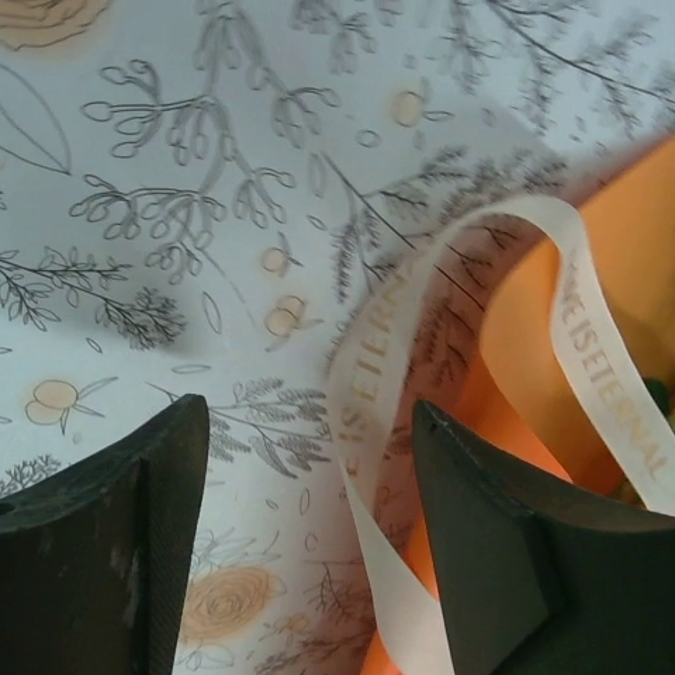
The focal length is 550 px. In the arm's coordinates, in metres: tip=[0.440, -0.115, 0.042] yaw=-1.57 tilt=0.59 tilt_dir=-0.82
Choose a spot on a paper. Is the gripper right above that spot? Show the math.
Paper: at (647, 253)
Where the gripper would land: (270, 361)
Offset right in the picture: about 0.158 m
Offset up in the picture: about 0.015 m
Picture right, in the arm's axes = (cos(yaw), sin(yaw)) = (cos(-1.57), sin(-1.57)) = (0.001, -1.000)
Picture up, in the arm's axes = (-sin(yaw), cos(yaw)) = (1.000, 0.001)
Move = offset right * picture right + offset up * picture up = 0.158 * (0.001, -1.000) + 0.015 * (1.000, 0.001) = (0.015, -0.158) m
Goal = tip + move = (0.440, -0.115) + (0.015, -0.158) = (0.455, -0.273) m
Length of the move = sqrt(0.015^2 + (-0.158)^2) = 0.159 m
Lined up (within 0.02 m)? 0.159 >= 0.02, so no
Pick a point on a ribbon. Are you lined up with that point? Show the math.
Ribbon: at (373, 408)
Where the gripper would land: (270, 361)
Offset right in the picture: about 0.038 m
Offset up in the picture: about -0.028 m
Picture right, in the arm's axes = (cos(yaw), sin(yaw)) = (cos(-1.57), sin(-1.57)) = (0.001, -1.000)
Picture up, in the arm's axes = (-sin(yaw), cos(yaw)) = (1.000, 0.001)
Move = offset right * picture right + offset up * picture up = 0.038 * (0.001, -1.000) + (-0.028) * (1.000, 0.001) = (-0.028, -0.038) m
Goal = tip + move = (0.440, -0.115) + (-0.028, -0.038) = (0.412, -0.153) m
Length of the move = sqrt((-0.028)^2 + (-0.038)^2) = 0.047 m
Lined up (within 0.02 m)? 0.047 >= 0.02, so no
